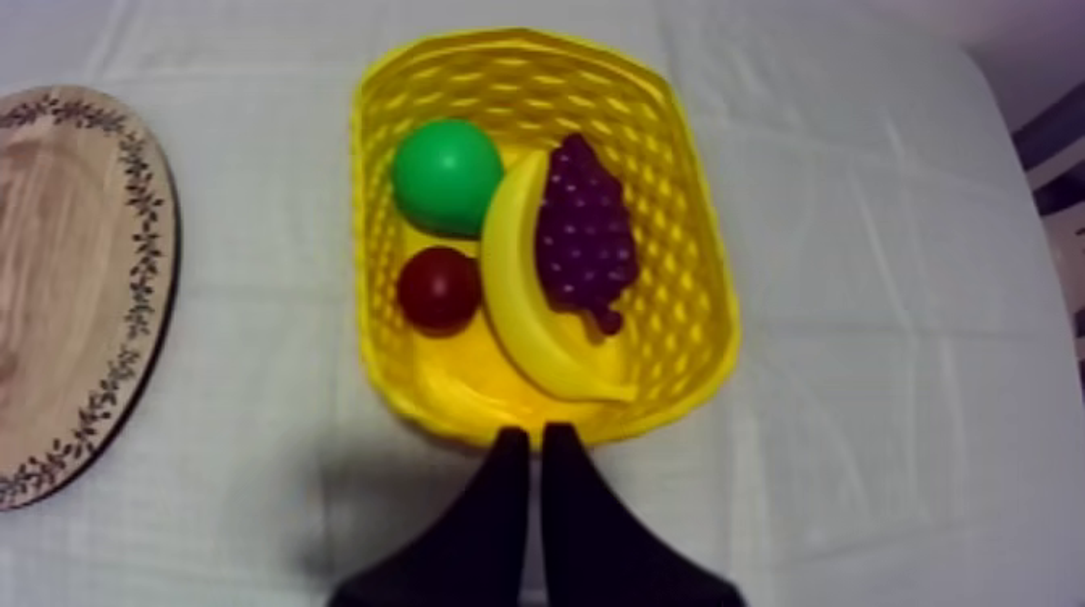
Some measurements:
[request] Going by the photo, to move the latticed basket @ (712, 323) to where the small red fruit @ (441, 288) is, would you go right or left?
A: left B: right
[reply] A
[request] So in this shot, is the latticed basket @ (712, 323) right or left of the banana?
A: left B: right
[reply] B
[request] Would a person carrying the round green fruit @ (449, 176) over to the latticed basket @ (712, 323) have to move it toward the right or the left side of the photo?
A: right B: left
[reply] A
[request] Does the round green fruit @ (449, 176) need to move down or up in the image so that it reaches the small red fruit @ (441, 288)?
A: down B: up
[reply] A
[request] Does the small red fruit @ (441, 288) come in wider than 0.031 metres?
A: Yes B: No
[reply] A
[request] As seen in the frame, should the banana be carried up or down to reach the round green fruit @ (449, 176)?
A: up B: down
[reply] A
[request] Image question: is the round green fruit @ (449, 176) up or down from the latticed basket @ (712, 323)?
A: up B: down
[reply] A
